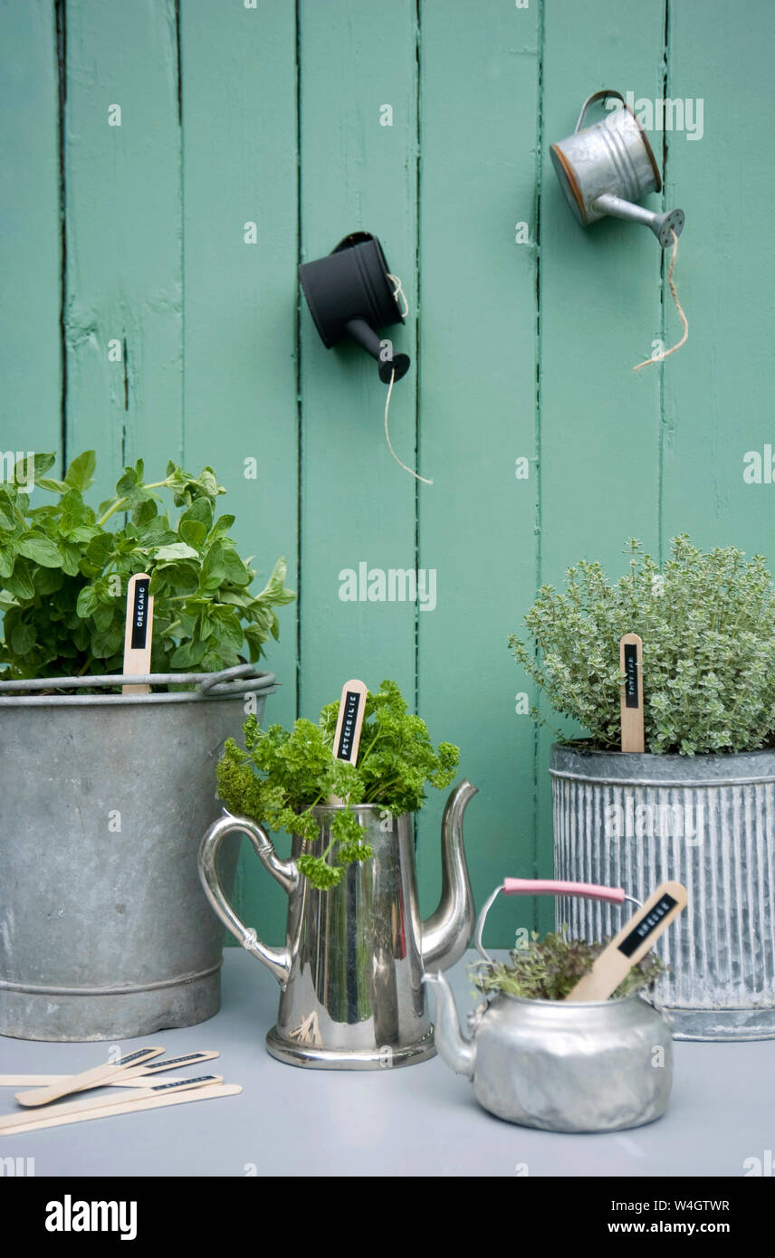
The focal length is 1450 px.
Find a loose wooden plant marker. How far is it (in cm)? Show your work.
Pixel: (90, 1077)
Endpoints: (19, 1103), (162, 1051)
Span in the image = sqrt((162 - 19)**2 + (1103 - 1051)**2) = 152 px
Physical span ~ 9.0 cm
Distance = focal length * physical span / span in the image = 1450 * 9.0 / 152 = 85.9 cm
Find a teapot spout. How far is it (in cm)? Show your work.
Pixel: (454, 890)
Endpoints: (444, 967), (462, 781)
Span in the image = sqrt((462 - 444)**2 + (967 - 781)**2) = 187 px
Physical span ~ 12.2 cm
Distance = focal length * physical span / span in the image = 1450 * 12.2 / 187 = 94.6 cm
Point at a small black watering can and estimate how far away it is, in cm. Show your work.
Pixel: (355, 300)
Endpoints: (333, 249), (389, 383)
Span in the image = sqrt((389 - 333)**2 + (383 - 249)**2) = 145 px
Physical span ~ 10.8 cm
Distance = focal length * physical span / span in the image = 1450 * 10.8 / 145 = 108.0 cm
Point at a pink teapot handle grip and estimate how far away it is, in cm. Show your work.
Pixel: (545, 891)
Endpoints: (480, 913), (622, 887)
Span in the image = sqrt((622 - 480)**2 + (913 - 887)**2) = 144 px
Physical span ~ 8.6 cm
Distance = focal length * physical span / span in the image = 1450 * 8.6 / 144 = 86.6 cm
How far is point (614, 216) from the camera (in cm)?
110.0
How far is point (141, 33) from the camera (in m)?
1.143
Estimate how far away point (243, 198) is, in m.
1.142
